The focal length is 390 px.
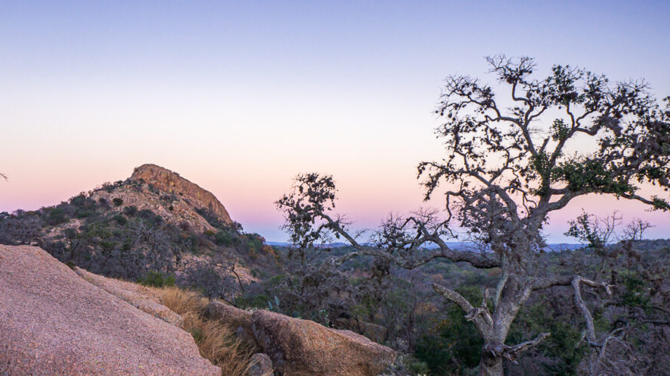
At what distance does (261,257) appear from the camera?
3731 centimetres

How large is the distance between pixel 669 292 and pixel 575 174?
3.68 metres

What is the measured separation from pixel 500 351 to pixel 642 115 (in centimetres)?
839

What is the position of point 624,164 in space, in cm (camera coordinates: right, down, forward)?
(806, -64, 1072)

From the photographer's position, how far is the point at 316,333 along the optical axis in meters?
6.39

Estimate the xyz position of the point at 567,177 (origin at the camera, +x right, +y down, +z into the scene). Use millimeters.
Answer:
(6392, -273, 10620)

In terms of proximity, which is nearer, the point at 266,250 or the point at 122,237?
the point at 122,237

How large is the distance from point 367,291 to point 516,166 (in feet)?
19.9

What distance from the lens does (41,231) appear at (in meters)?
23.1

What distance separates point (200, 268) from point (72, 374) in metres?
14.9

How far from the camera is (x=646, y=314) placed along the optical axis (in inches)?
406

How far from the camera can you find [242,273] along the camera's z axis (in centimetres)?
2803

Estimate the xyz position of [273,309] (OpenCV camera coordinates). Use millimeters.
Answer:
(-1816, 3599, 11598)

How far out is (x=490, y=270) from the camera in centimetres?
3153

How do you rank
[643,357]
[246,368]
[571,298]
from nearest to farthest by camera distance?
1. [246,368]
2. [643,357]
3. [571,298]

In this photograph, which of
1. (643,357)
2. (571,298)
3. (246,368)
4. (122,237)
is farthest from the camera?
(122,237)

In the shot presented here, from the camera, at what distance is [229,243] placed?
1461 inches

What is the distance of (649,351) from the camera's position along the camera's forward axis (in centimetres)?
1067

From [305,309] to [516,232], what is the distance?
641 centimetres

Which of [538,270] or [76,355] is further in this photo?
[538,270]

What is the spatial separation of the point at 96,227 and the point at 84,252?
840cm

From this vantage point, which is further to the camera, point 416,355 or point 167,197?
point 167,197

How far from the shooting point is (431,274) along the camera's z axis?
30375 millimetres
